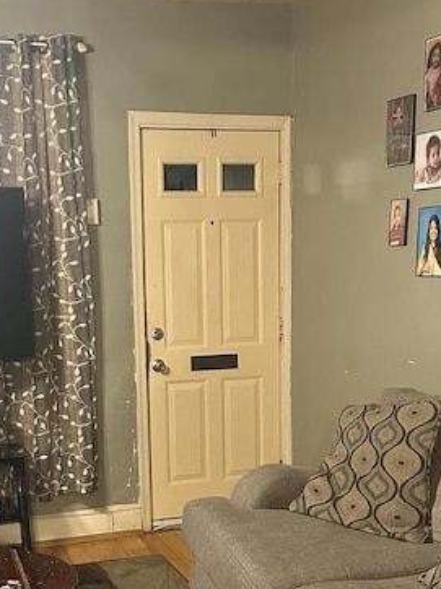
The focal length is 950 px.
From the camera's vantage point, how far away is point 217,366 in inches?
206

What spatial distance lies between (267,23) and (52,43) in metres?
1.20

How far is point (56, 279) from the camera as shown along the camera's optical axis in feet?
15.7

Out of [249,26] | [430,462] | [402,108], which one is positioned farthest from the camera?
[249,26]

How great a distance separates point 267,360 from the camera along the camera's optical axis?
5339 mm

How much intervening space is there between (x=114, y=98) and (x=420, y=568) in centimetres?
294

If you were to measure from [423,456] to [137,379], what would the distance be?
2092 millimetres

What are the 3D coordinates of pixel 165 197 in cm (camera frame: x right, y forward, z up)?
(-29, 506, 50)

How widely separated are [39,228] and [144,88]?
0.92 metres

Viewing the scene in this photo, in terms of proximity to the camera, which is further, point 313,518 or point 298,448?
point 298,448

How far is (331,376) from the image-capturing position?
488cm

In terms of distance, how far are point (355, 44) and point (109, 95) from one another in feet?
4.07

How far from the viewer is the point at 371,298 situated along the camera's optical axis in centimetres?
449

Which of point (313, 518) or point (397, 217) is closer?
point (313, 518)

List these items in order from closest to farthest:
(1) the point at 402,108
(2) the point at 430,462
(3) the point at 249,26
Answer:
(2) the point at 430,462, (1) the point at 402,108, (3) the point at 249,26

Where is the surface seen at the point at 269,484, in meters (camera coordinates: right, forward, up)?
(0.19, 3.61, -0.73)

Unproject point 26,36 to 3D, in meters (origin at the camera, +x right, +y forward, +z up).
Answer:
(-0.94, 4.70, 1.23)

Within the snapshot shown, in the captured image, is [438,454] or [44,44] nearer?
[438,454]

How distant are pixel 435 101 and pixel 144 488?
250 cm

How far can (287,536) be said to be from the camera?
10.5 feet

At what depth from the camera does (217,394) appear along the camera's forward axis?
17.2ft

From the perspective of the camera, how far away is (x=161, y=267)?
16.6ft

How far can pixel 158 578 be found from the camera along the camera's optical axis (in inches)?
170
